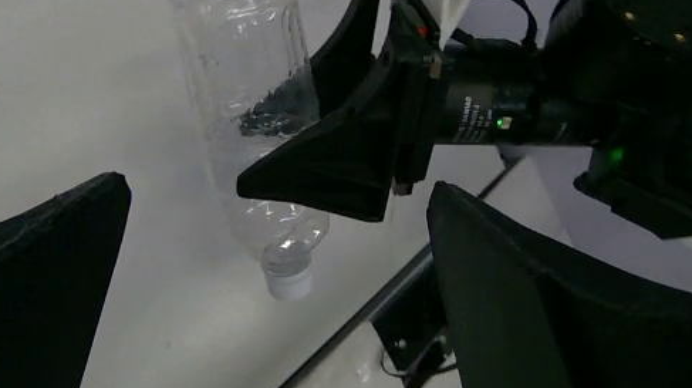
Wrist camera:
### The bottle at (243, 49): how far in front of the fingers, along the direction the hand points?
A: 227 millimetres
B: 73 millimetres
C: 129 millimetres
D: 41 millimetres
C

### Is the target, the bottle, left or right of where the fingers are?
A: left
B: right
A

